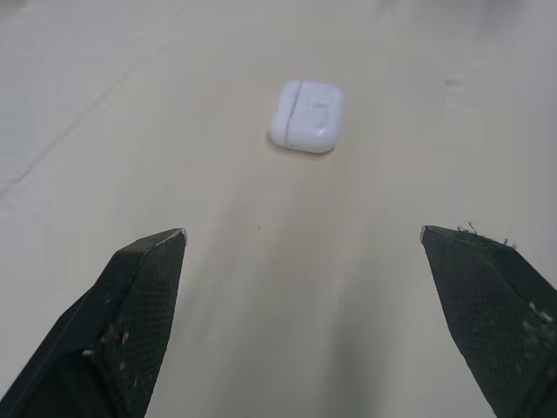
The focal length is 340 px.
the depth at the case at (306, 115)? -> 21.8 centimeters
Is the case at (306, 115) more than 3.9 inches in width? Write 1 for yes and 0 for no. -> 0
